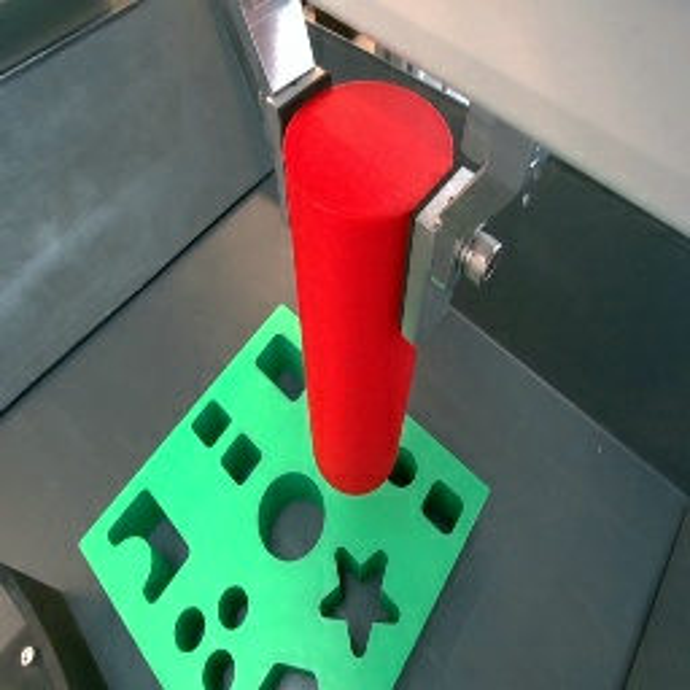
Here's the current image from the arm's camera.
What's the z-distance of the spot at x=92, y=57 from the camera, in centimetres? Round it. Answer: around 46 cm
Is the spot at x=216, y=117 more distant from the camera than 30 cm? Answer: yes
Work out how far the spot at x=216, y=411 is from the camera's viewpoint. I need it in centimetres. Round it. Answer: around 38 cm
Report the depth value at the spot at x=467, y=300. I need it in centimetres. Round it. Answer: around 45 cm
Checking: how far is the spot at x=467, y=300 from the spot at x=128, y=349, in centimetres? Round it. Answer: around 37 cm
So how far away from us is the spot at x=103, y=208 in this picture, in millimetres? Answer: around 474 mm
